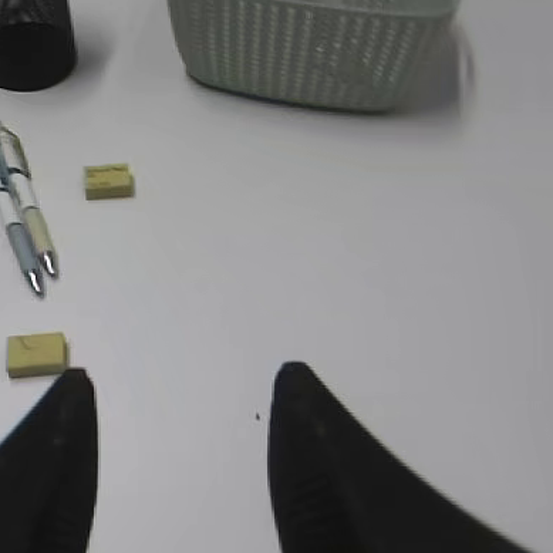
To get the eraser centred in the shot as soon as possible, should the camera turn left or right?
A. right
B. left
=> B
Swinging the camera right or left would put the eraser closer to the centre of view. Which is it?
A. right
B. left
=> B
